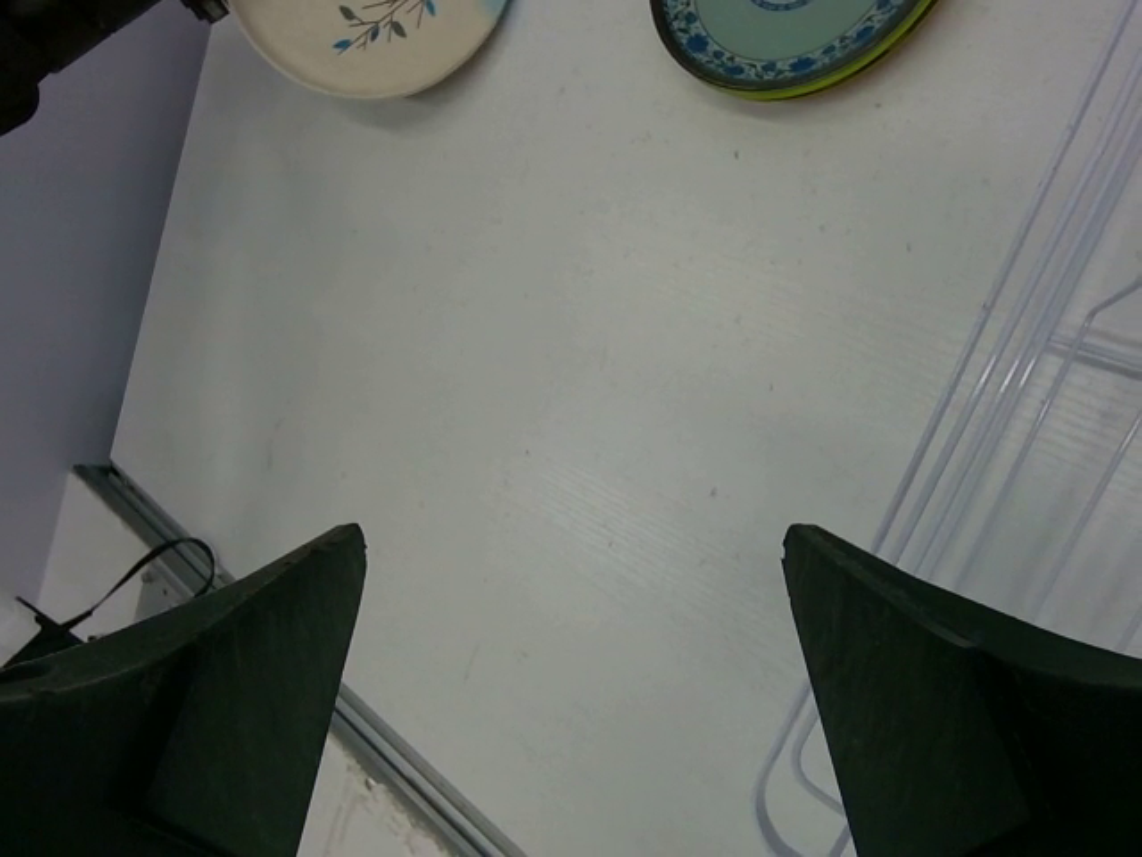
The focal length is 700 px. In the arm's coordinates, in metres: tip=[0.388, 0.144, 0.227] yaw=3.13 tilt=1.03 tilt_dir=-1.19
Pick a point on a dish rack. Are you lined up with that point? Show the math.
Dish rack: at (1012, 509)
Spot straight below the gripper: (829, 507)
Offset right in the picture ≈ 0.079 m
Offset up in the picture ≈ -0.001 m
Picture right, in the arm's axes = (cos(yaw), sin(yaw)) = (cos(3.13), sin(3.13)) = (-1.000, 0.012)
Picture up, in the arm's axes = (-sin(yaw), cos(yaw)) = (-0.012, -1.000)
Move = offset right × picture right + offset up × picture up = 0.079 × (-1.000, 0.012) + (-0.001) × (-0.012, -1.000) = (-0.079, 0.002) m
Target = tip + move = (0.388, 0.144) + (-0.079, 0.002) = (0.309, 0.146) m
Distance to move = √((-0.079)² + 0.002²) = 0.079 m
Lined up (within 0.02 m)? 0.079 ≥ 0.02, so no
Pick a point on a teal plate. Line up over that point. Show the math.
Teal plate: at (759, 49)
Spot straight below the gripper: (829, 507)
Offset right in the picture ≈ -0.021 m
Offset up in the picture ≈ 0.234 m
Picture right, in the arm's axes = (cos(yaw), sin(yaw)) = (cos(3.13), sin(3.13)) = (-1.000, 0.012)
Picture up, in the arm's axes = (-sin(yaw), cos(yaw)) = (-0.012, -1.000)
Move = offset right × picture right + offset up × picture up = -0.021 × (-1.000, 0.012) + 0.234 × (-0.012, -1.000) = (0.018, -0.234) m
Target = tip + move = (0.388, 0.144) + (0.018, -0.234) = (0.406, -0.090) m
Distance to move = √(0.018² + (-0.234)²) = 0.235 m
Lined up before the move (within 0.02 m)? 0.235 ≥ 0.02, so no
